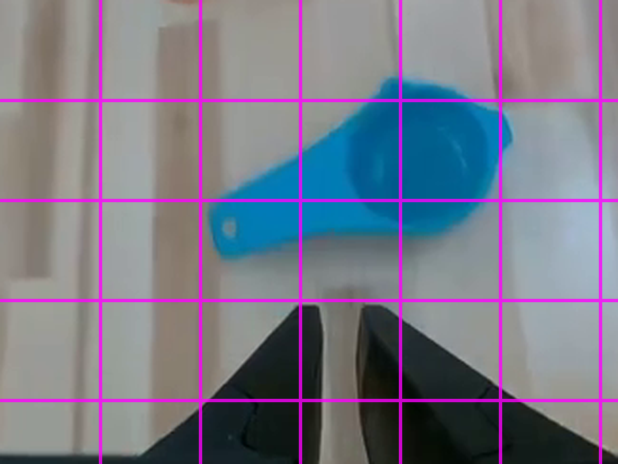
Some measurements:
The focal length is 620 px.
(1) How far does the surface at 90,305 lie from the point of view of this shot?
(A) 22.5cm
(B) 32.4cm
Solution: B
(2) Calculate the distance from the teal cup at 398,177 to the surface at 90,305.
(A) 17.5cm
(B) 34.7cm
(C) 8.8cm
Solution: A
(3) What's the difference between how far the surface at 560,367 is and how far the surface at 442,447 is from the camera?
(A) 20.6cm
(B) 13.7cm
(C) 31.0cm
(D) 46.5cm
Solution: A
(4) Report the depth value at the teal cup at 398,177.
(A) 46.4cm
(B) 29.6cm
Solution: B
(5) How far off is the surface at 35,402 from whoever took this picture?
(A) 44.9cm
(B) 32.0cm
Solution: B
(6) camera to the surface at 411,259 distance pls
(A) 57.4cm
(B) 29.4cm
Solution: B
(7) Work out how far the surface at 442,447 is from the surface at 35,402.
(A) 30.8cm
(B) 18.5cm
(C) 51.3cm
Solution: A
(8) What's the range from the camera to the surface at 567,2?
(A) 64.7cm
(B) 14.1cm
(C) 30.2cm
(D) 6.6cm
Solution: C
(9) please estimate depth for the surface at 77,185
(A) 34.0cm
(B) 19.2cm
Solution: A
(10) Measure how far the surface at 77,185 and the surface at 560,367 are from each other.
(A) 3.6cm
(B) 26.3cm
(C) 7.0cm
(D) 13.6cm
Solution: B
